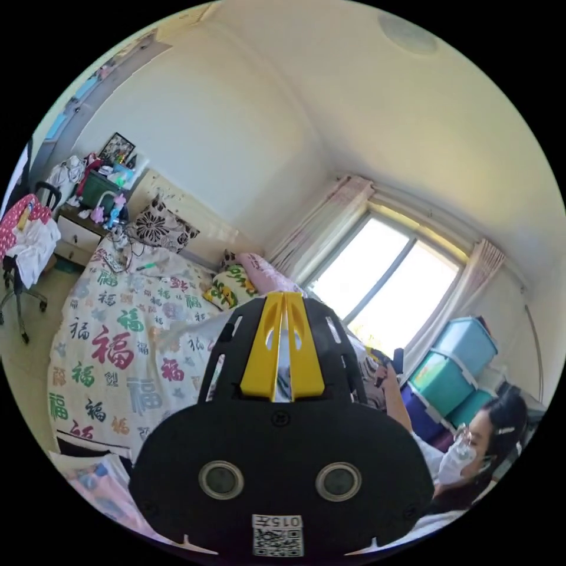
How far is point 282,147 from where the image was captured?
1854mm

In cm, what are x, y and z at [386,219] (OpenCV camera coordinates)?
(158.1, -109.9, 218.5)

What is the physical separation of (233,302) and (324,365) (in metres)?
1.692

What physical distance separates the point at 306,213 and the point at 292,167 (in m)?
0.787

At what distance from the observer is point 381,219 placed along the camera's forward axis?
2240 mm

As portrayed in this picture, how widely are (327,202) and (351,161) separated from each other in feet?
2.698

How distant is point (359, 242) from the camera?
2347mm

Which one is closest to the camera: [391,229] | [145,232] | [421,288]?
[145,232]

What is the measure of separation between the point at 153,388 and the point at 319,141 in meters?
3.431

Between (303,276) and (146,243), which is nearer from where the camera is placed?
(146,243)

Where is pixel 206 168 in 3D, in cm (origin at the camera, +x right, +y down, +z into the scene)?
(-96.5, -146.2, 156.3)

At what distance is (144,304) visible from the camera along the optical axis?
2.916ft

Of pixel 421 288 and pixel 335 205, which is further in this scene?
pixel 335 205

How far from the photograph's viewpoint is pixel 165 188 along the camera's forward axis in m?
1.372

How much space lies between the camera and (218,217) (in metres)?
2.025

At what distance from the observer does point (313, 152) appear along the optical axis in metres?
2.110

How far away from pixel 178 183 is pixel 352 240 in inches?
99.54

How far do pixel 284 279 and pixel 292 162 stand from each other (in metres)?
1.802

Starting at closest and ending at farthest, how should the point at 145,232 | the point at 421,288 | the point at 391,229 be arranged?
the point at 145,232
the point at 421,288
the point at 391,229

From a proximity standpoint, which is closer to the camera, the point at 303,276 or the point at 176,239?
the point at 176,239

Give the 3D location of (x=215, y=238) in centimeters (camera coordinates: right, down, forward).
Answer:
(-95.9, -69.0, 208.0)

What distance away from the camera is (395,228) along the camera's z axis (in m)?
2.074

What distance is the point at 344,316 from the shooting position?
6.991 ft
